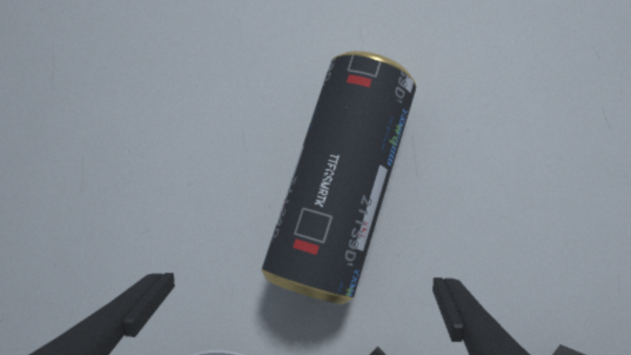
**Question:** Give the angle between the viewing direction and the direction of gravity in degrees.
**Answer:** around 17°

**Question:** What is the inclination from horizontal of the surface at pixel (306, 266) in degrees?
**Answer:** around 5°

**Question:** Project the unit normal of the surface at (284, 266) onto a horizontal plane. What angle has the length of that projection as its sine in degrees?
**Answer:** around 19°

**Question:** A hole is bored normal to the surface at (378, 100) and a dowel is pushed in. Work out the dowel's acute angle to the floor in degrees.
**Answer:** around 63°

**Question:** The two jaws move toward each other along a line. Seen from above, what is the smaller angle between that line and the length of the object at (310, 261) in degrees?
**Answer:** around 74°

